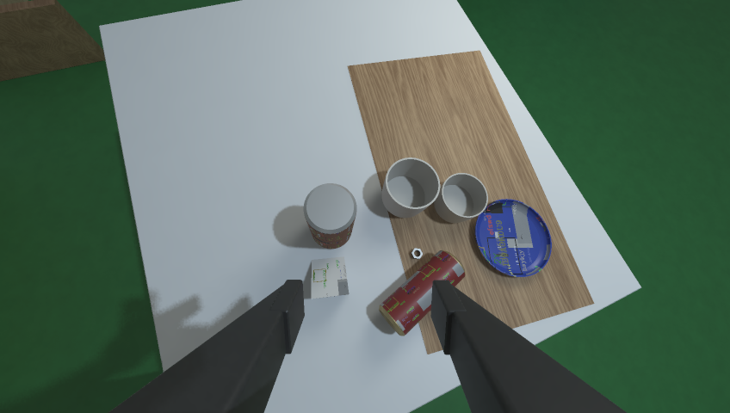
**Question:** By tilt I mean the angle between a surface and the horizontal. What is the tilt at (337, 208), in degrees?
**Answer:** 0

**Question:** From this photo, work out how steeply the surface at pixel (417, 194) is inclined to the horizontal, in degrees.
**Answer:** 0

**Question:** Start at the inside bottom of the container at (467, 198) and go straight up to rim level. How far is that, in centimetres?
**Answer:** 4

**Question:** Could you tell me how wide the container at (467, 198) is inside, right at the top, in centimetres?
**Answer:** 7

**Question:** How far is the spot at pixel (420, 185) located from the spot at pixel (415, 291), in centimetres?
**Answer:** 19

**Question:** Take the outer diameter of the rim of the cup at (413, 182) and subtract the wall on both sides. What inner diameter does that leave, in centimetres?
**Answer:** 8

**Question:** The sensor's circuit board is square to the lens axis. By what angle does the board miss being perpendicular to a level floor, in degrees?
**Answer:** 71

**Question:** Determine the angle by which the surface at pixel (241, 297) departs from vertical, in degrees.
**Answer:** 90

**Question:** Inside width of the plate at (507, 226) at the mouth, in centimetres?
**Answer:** 13

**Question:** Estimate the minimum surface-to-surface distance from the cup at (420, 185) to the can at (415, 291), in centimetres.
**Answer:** 7

